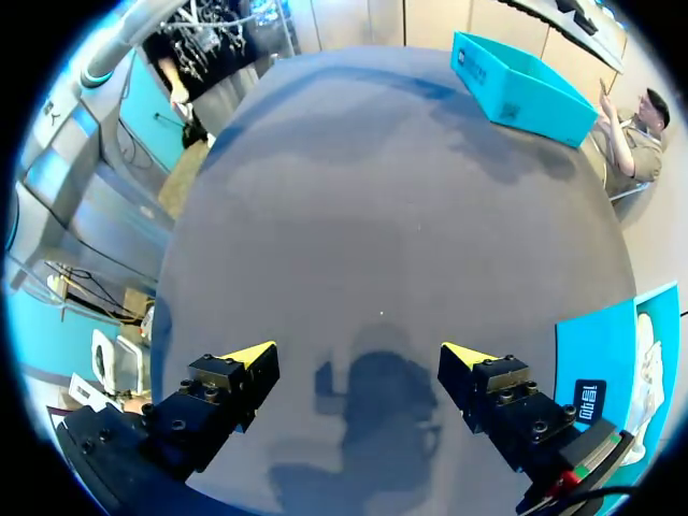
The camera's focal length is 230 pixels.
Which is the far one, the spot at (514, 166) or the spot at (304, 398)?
The spot at (514, 166) is the more distant one.
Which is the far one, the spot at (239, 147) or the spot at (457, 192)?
The spot at (239, 147) is the more distant one.
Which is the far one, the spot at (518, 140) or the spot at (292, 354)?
The spot at (518, 140) is the more distant one.
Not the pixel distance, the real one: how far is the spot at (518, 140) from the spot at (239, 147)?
roughly 59.0 cm
